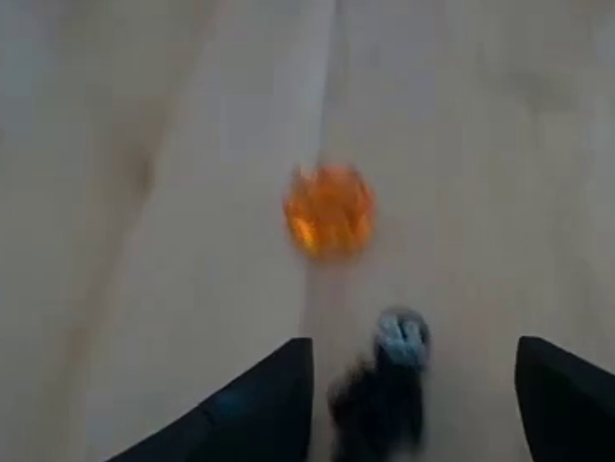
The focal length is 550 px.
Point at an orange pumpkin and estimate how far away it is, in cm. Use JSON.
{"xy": [328, 210], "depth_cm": 14.3}
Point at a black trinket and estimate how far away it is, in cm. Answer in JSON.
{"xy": [380, 393], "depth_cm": 11.4}
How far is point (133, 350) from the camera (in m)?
0.128
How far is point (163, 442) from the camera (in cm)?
6.5
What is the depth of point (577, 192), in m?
0.166
